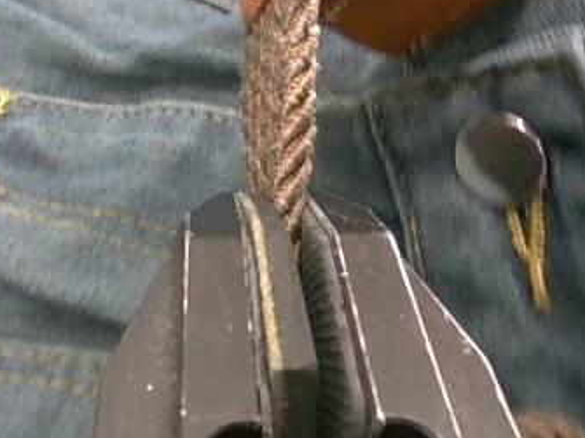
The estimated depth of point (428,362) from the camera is 64 mm.
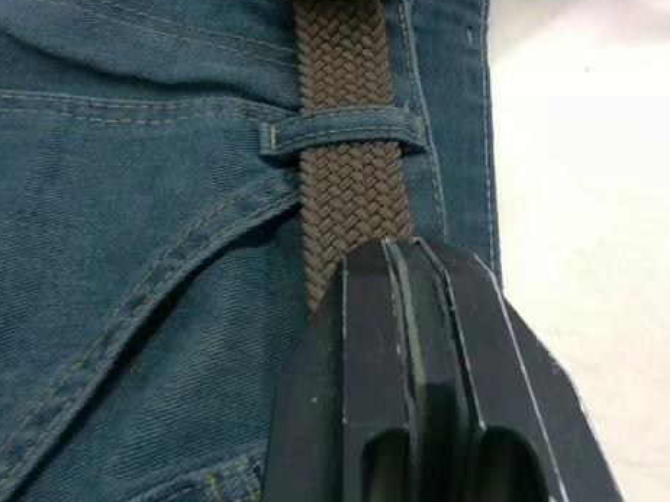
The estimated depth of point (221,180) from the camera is 156 mm.
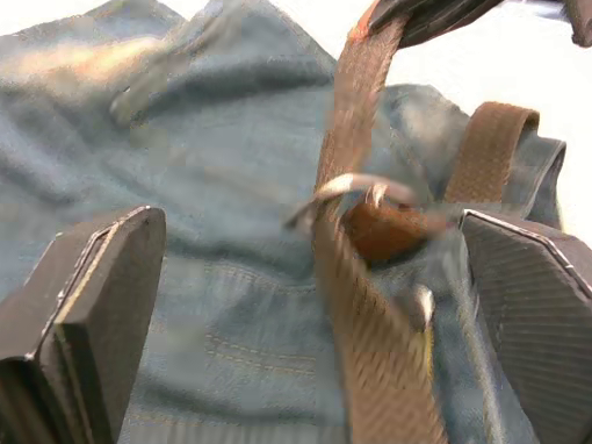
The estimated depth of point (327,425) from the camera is 164 mm.
